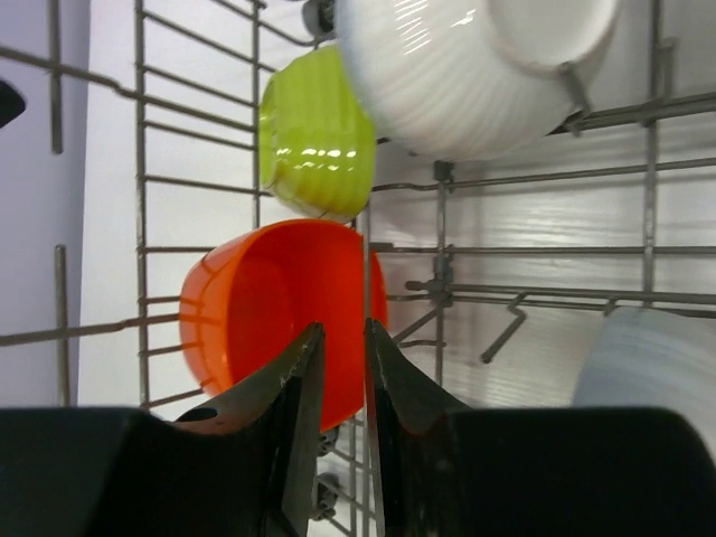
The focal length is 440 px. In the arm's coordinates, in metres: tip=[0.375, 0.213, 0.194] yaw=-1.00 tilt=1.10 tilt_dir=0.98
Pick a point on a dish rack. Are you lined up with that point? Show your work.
Dish rack: at (443, 291)
Spot straight below the gripper: (511, 316)
Gap right in the picture ~ -0.027 m
Gap up in the picture ~ 0.016 m
Picture right, in the arm's axes = (cos(yaw), sin(yaw)) = (cos(-1.00), sin(-1.00)) = (0.540, -0.841)
Picture up, in the arm's axes = (-sin(yaw), cos(yaw)) = (0.841, 0.540)
Move = gap right * picture right + gap up * picture up = -0.027 * (0.540, -0.841) + 0.016 * (0.841, 0.540) = (-0.001, 0.031) m
New position = tip + move = (0.375, 0.213) + (-0.001, 0.031) = (0.374, 0.244) m
Length of the move = sqrt((-0.001)**2 + 0.031**2) = 0.031 m
Lined up (within 0.02 m)? 0.031 >= 0.02, so no
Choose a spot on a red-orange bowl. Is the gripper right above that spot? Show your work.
Red-orange bowl: at (289, 274)
Spot straight below the gripper: (511, 316)
Gap right in the picture ~ -0.113 m
Gap up in the picture ~ 0.028 m
Picture right, in the arm's axes = (cos(yaw), sin(yaw)) = (cos(-1.00), sin(-1.00)) = (0.540, -0.841)
Picture up, in the arm's axes = (-sin(yaw), cos(yaw)) = (0.841, 0.540)
Move = gap right * picture right + gap up * picture up = -0.113 * (0.540, -0.841) + 0.028 * (0.841, 0.540) = (-0.037, 0.110) m
New position = tip + move = (0.375, 0.213) + (-0.037, 0.110) = (0.338, 0.323) m
Length of the move = sqrt((-0.037)**2 + 0.110**2) = 0.116 m
Lined up (within 0.02 m)? 0.116 >= 0.02, so no
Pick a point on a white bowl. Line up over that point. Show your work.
White bowl: at (455, 78)
Spot straight below the gripper: (511, 316)
Gap right in the picture ~ 0.032 m (measured in the arm's xy plane; from this camera angle, the point appears left of the landing spot)
Gap up in the picture ~ 0.087 m
Picture right, in the arm's axes = (cos(yaw), sin(yaw)) = (cos(-1.00), sin(-1.00)) = (0.540, -0.841)
Picture up, in the arm's axes = (-sin(yaw), cos(yaw)) = (0.841, 0.540)
Move = gap right * picture right + gap up * picture up = 0.032 * (0.540, -0.841) + 0.087 * (0.841, 0.540) = (0.090, 0.020) m
New position = tip + move = (0.375, 0.213) + (0.090, 0.020) = (0.465, 0.233) m
Length of the move = sqrt(0.090**2 + 0.020**2) = 0.092 m
Lined up before moving (within 0.02 m)? 0.092 >= 0.02, so no
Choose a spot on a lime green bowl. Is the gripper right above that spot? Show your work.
Lime green bowl: at (317, 134)
Spot straight below the gripper: (511, 316)
Gap right in the picture ~ -0.056 m
Gap up in the picture ~ 0.096 m
Picture right, in the arm's axes = (cos(yaw), sin(yaw)) = (cos(-1.00), sin(-1.00)) = (0.540, -0.841)
Picture up, in the arm's axes = (-sin(yaw), cos(yaw)) = (0.841, 0.540)
Move = gap right * picture right + gap up * picture up = -0.056 * (0.540, -0.841) + 0.096 * (0.841, 0.540) = (0.050, 0.099) m
New position = tip + move = (0.375, 0.213) + (0.050, 0.099) = (0.425, 0.312) m
Length of the move = sqrt(0.050**2 + 0.099**2) = 0.111 m
Lined up (within 0.02 m)? 0.111 >= 0.02, so no
